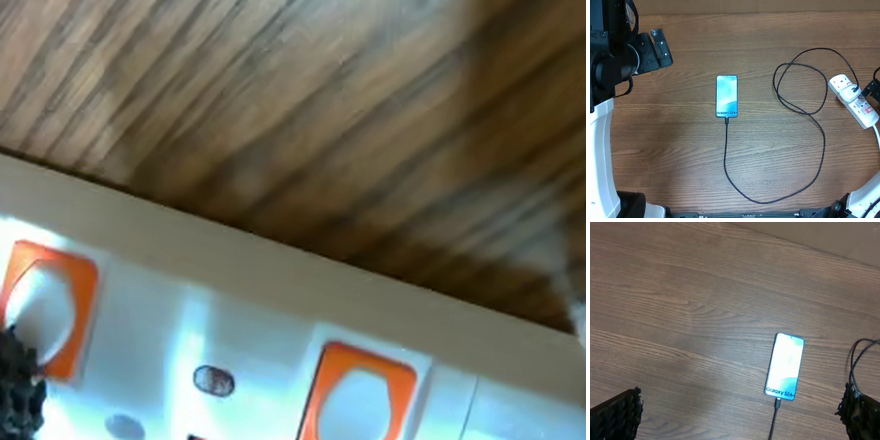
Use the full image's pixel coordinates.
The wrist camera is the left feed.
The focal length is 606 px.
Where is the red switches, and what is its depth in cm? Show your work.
Location: (352, 407)
Edge pixels: (309, 397), (403, 424)
Span in pixels = √((403 - 309)² + (424 - 397)²) = 98 px
Physical span ≈ 1.5 cm
Distance = focal length × physical span / span in pixels = 606 × 1.5 / 98 = 9.3 cm
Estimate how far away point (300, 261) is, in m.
0.106
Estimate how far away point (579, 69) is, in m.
0.092
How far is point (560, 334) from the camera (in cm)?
10.9
